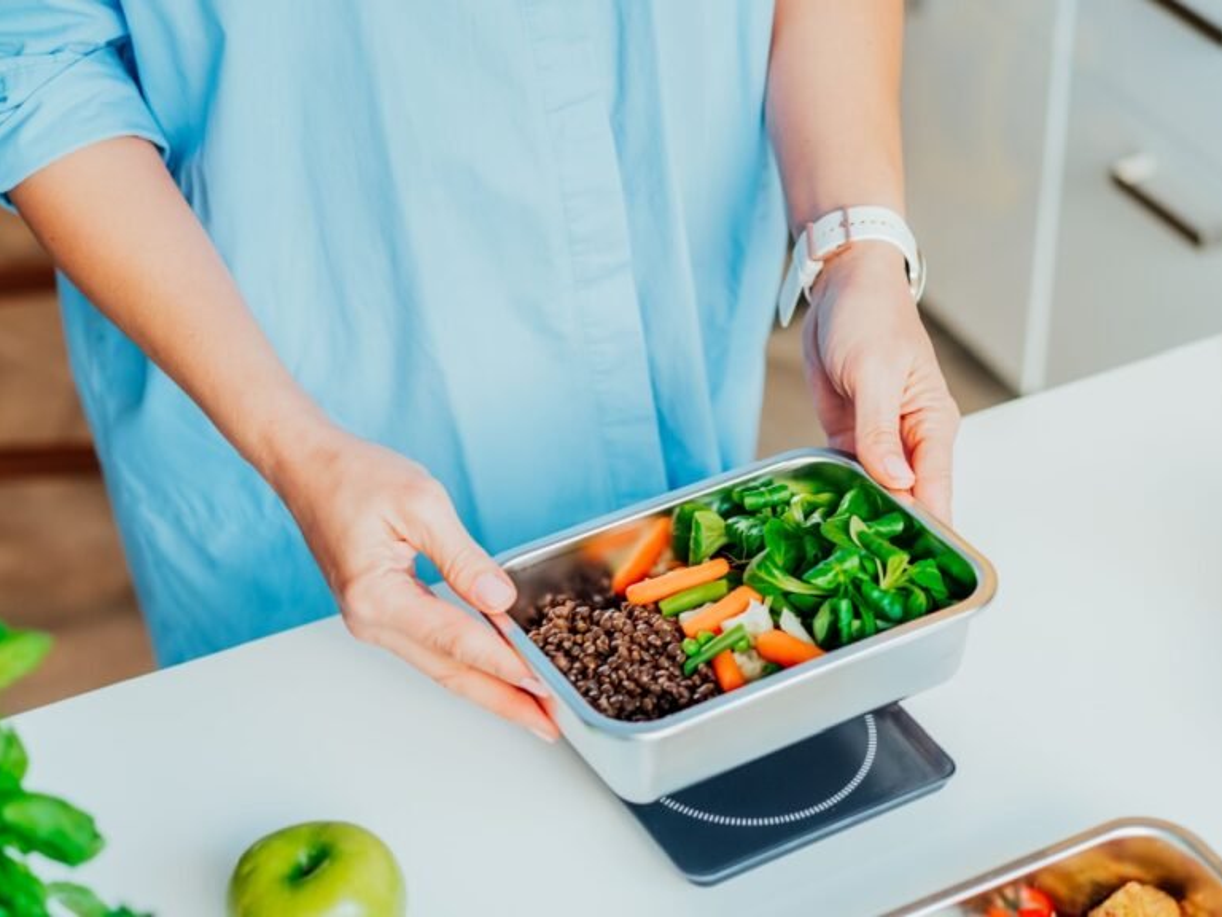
The distance from the camera to the metal food container at <753, 704> is 1103 millimeters.
The carrot stick at <675, 580> lies at roughly 1184 millimeters from the camera.
The straight-line distance between the digital kitchen scale at <796, 796> and the metal food container at <753, 704> is 96 millimeters.
The distance between the lens and the point at <992, 634> is 1263 millimeters.
The straight-line distance between the carrot stick at <675, 580> and the white smartwatch at <839, 241> is 235 millimeters.
Looking through the camera, the digital kitchen scale is about 1181 millimeters away.
Looking through the camera, the white smartwatch is about 1327 millimeters away.
